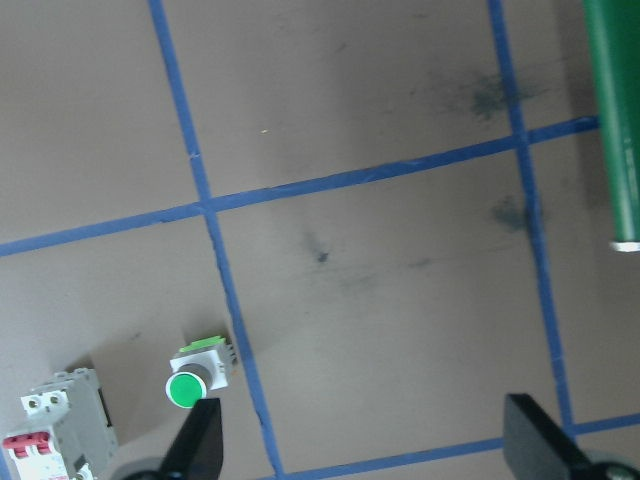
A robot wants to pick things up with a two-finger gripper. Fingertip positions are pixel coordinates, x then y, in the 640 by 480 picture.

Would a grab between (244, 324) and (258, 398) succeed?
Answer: No

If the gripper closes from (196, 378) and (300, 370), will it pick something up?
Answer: No

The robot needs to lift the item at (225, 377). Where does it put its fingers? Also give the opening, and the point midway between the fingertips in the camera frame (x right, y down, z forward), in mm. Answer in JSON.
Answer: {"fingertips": [[192, 337], [208, 400]], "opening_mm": 51, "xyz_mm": [-93, 98, 345]}

